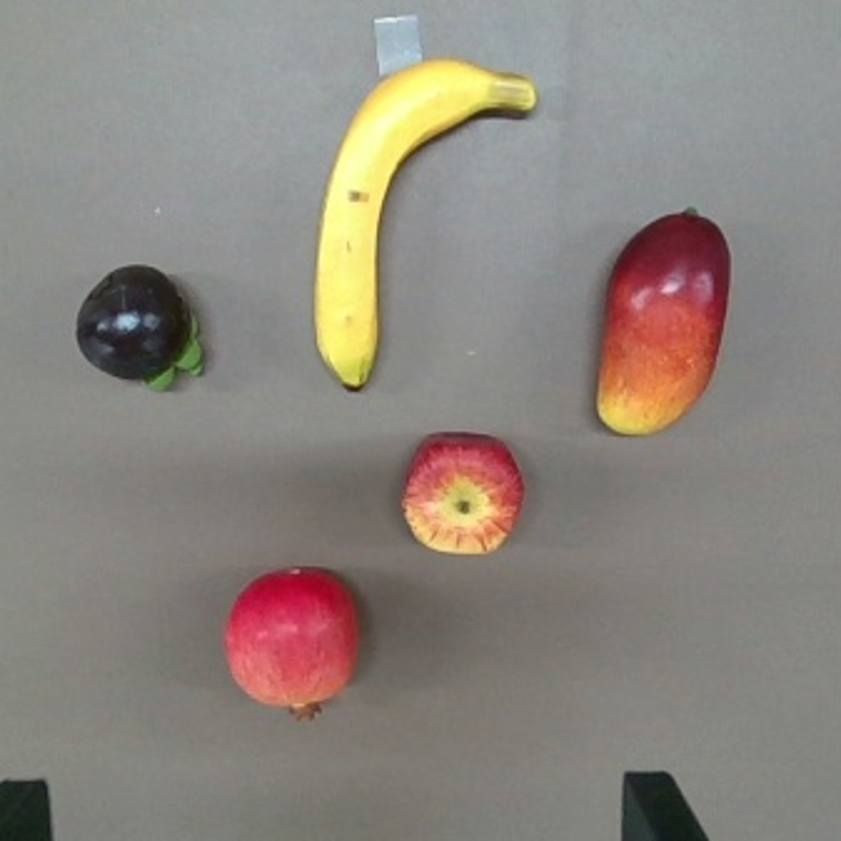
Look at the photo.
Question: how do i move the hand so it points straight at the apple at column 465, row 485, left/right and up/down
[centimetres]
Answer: Right by 4.2cm / up by 0.3cm

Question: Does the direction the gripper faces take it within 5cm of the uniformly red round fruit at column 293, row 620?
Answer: No

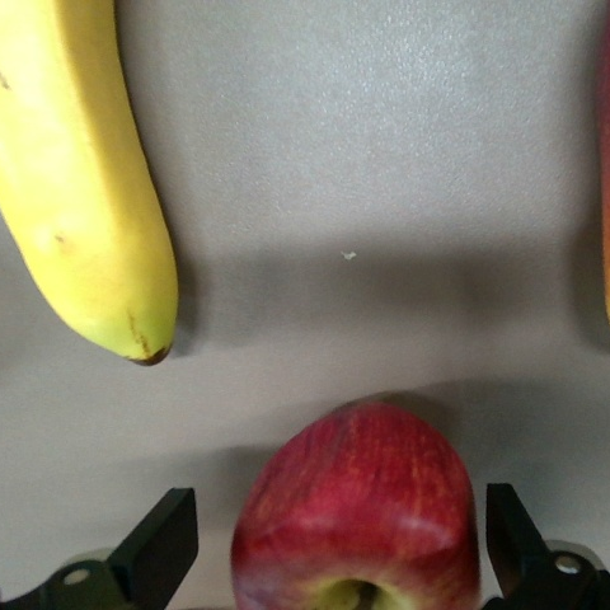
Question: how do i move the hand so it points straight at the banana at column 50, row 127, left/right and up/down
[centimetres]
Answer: Left by 6.9cm / up by 11.1cm

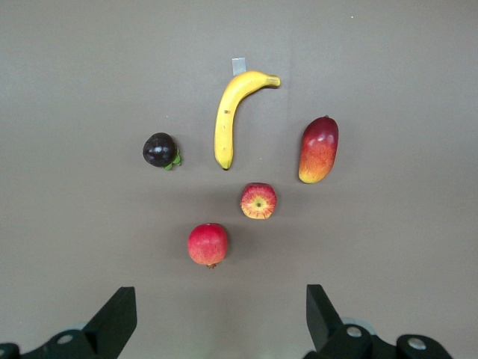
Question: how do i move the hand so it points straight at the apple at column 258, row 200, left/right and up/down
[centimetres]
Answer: Right by 3.9cm / up by 0.1cm

